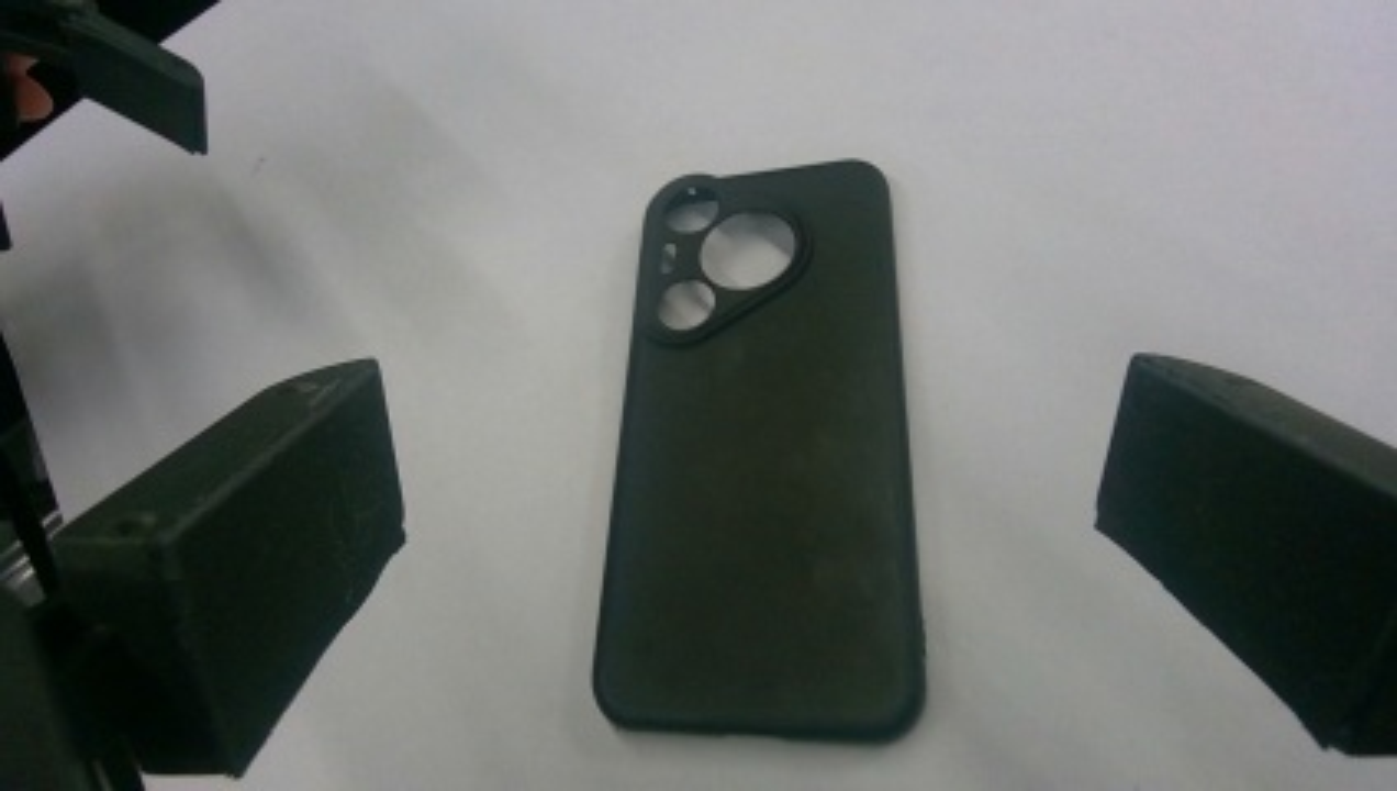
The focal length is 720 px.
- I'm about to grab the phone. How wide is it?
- 7.6 centimeters
